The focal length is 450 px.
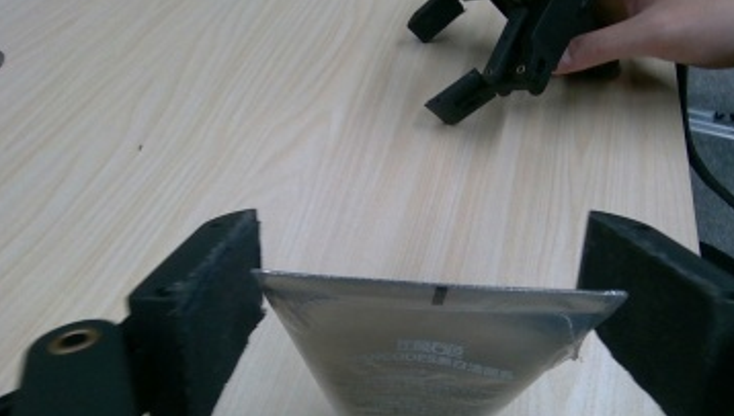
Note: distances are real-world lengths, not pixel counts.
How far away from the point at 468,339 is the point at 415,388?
19mm

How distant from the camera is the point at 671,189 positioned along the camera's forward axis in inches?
10.44

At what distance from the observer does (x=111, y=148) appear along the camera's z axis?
0.959 ft

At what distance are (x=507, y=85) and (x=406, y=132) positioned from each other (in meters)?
0.072

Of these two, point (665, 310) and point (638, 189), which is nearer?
point (665, 310)

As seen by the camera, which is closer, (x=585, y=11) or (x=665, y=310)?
(x=665, y=310)

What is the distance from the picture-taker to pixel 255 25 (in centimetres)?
37.5

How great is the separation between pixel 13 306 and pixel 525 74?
293mm

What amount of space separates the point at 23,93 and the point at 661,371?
0.406 m

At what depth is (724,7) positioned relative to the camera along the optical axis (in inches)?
9.53

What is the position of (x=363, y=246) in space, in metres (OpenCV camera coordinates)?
(-0.002, 0.021, 0.245)

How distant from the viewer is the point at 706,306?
64mm

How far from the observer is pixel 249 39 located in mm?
362

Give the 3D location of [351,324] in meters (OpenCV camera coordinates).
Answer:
(-0.002, 0.018, 0.069)

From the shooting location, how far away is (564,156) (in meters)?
0.282

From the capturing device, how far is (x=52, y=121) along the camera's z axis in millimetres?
309

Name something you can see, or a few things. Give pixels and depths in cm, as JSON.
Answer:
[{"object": "table", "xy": [439, 66], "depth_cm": 34.1}, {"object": "flat silver foil packet", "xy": [429, 353], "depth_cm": 7.2}]

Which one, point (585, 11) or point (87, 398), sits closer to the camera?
point (87, 398)
